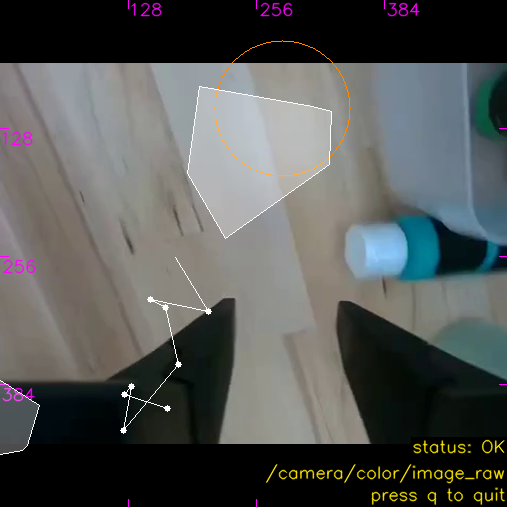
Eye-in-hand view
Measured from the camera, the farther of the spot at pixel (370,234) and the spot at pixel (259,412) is the spot at pixel (259,412).
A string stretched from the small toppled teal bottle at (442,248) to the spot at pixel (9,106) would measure 212 millimetres.
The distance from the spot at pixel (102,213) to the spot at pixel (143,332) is 66 millimetres.
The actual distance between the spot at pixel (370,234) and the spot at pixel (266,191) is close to 56 millimetres.
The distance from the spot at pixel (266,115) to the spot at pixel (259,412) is 168 millimetres.
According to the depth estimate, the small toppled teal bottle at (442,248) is 166 millimetres from the camera.
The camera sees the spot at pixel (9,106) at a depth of 153 millimetres.
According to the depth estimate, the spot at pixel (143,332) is 185 millimetres from the camera.
